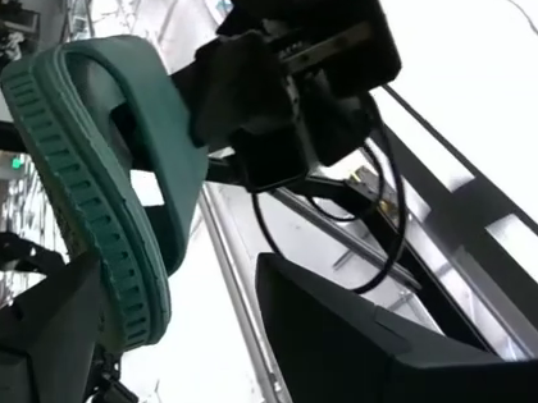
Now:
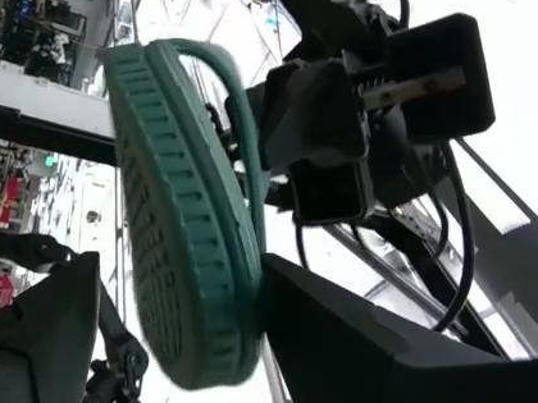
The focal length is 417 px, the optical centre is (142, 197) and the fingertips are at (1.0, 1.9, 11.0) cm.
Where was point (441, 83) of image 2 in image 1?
[350, 40]
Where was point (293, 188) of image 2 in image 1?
[240, 158]
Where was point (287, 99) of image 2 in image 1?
[211, 75]
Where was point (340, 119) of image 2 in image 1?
[266, 86]
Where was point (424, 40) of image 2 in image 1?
[330, 0]
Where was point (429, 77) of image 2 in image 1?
[339, 35]
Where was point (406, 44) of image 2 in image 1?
[315, 6]
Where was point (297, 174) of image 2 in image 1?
[240, 144]
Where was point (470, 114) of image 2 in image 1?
[381, 65]
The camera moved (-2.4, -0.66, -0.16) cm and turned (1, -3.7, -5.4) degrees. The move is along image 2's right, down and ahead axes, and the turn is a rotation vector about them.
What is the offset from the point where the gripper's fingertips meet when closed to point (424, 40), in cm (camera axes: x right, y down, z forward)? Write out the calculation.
Same point in image 1: (330, 0)
Lens distortion: small
Without the rotation = (330, 0) rotated by (-1, 3.7, 5.4) degrees = (380, 23)
Parallax in x = 380 - 424 = -44 px
Pixels from centre = 380 - 142 = 238 px
Depth = (focal length * move right - pixels from centre * move ahead) / parallax = (417 * (-2.4) - 238 * (-0.16)) / (-44) = (-1000.8 - (-38.08)) / (-44) = -962.72 / (-44) = 21.9 cm
Right of the camera: about 15.1 cm
Down from the camera: about -8.4 cm
From the fingertips = (right, down, depth) - fingertips = (15.1, -8.4, 21.9) - (1.0, 1.9, 11.0) = (14.1, -10.3, 10.9) cm
Between the fingers? no
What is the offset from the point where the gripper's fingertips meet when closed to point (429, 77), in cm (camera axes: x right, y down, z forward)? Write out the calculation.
Same point in image 1: (339, 35)
Lens distortion: small
Without the rotation = (339, 35) rotated by (-1, 3.7, 5.4) degrees = (386, 59)
Parallax in x = 386 - 429 = -43 px
Pixels from centre = 386 - 142 = 244 px
Depth = (focal length * move right - pixels from centre * move ahead) / parallax = (417 * (-2.4) - 244 * (-0.16)) / (-43) = (-1000.8 - (-39.04)) / (-43) = -961.76 / (-43) = 22.4 cm
Right of the camera: about 15.7 cm
Down from the camera: about -6.5 cm
From the fingertips = (right, down, depth) - fingertips = (15.7, -6.5, 22.4) - (1.0, 1.9, 11.0) = (14.7, -8.4, 11.4) cm
Between the fingers? no
